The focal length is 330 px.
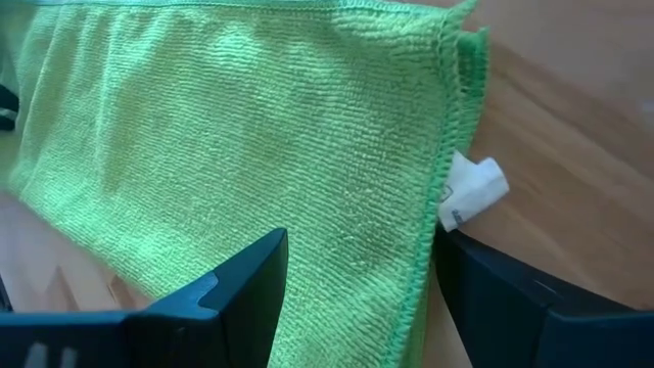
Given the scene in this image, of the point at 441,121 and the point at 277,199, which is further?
the point at 277,199

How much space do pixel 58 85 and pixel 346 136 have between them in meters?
0.25

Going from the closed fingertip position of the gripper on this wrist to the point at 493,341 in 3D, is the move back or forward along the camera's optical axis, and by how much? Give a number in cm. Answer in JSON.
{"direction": "back", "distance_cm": 3.6}

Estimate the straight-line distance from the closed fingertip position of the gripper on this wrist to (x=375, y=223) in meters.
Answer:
0.009

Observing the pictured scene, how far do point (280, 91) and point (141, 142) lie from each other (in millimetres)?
101

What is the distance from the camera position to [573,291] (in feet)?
0.21

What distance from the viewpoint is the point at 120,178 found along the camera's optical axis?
0.20m

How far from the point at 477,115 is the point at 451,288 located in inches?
2.07

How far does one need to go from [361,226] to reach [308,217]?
0.077 ft

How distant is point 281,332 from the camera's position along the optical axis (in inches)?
5.15

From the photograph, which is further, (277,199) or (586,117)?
(277,199)

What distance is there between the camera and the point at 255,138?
0.15m

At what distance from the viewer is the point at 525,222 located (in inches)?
3.73

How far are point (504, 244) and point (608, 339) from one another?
0.05 meters

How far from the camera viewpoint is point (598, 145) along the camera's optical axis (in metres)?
0.09

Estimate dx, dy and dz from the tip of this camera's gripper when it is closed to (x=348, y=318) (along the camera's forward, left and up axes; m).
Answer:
(0.006, 0.004, -0.028)

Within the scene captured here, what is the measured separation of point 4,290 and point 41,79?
0.680ft

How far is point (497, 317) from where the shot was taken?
7.2 cm

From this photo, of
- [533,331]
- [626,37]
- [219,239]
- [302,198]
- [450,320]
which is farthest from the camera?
[219,239]

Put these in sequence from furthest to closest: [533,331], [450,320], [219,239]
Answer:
[219,239] → [450,320] → [533,331]

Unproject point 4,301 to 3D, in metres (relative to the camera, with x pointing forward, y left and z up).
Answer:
(0.301, 0.299, -0.106)

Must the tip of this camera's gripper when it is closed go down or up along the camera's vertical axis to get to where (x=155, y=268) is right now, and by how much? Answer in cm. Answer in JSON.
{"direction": "down", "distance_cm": 2.4}

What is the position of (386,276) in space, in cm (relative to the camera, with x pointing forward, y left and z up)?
(11.1, -1.9, -3.1)

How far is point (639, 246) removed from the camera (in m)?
0.08

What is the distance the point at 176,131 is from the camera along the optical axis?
174mm

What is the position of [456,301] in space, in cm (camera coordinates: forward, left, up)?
(9.0, -3.4, -3.2)

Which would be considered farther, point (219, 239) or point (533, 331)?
point (219, 239)
